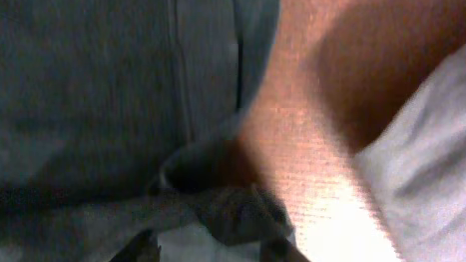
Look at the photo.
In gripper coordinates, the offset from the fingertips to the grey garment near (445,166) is 0.07 metres to the right, 0.02 metres up and 0.01 metres forward.
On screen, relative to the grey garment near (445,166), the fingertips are lower.
